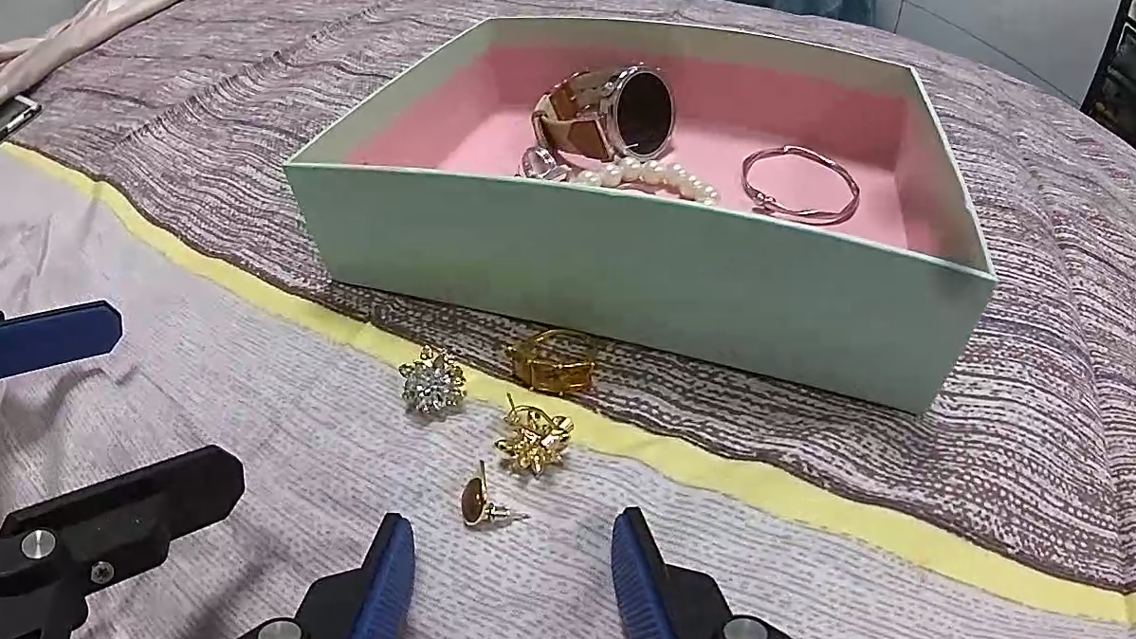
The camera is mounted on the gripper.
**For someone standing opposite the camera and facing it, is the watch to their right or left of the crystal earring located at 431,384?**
Left.

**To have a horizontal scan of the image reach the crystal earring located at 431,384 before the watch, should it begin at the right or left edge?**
Left.

